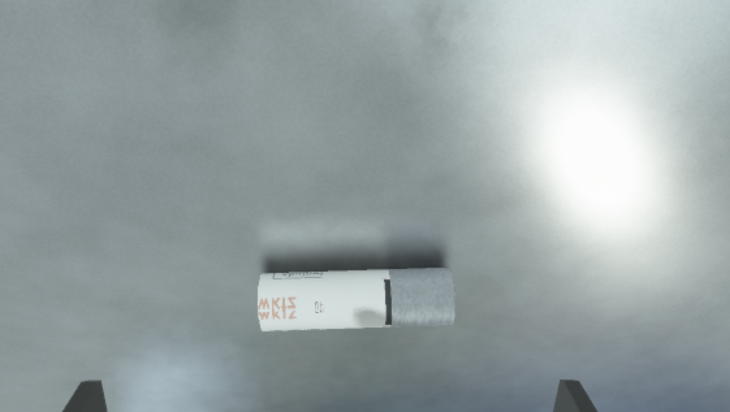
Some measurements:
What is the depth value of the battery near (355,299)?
0.20 m
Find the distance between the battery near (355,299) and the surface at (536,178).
0.07 m
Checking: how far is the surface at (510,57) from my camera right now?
0.14 m
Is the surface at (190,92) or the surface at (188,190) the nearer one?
the surface at (190,92)
